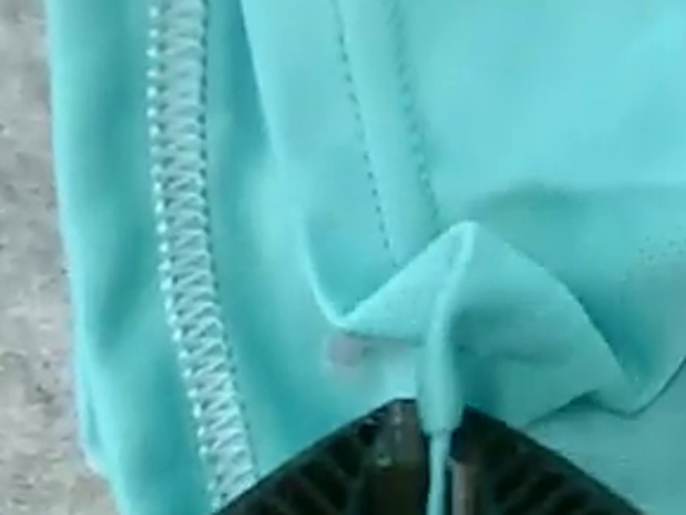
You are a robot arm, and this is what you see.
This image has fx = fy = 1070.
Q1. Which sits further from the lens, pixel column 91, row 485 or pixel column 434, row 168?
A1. pixel column 91, row 485

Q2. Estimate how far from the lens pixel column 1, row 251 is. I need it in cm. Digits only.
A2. 14.9

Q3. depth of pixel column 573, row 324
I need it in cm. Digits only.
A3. 12.4

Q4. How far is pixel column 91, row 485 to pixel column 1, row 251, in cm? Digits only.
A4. 3.6

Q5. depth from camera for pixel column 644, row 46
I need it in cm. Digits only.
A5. 12.2

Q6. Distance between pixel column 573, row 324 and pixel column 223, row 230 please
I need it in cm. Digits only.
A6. 4.5

